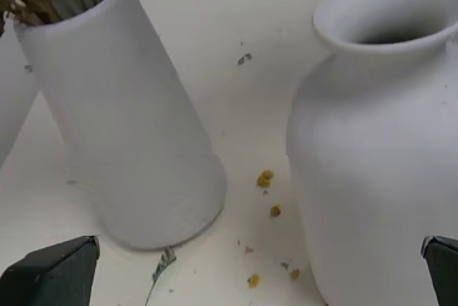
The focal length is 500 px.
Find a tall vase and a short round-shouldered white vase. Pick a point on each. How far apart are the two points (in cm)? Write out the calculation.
Tall vase: at (152, 172), depth ≈ 25.0 cm
Short round-shouldered white vase: at (402, 131), depth ≈ 14.7 cm
Difference across the image ≈ 8.8 cm
Depth difference = 25.0 − 14.7 = 10.3 cm
Distance = √(difference across the image² + depth difference²) = √(8.8² + 10.3²) = 13.5 cm
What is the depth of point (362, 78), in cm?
15.0
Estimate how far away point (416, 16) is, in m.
0.161
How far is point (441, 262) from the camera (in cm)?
9.4
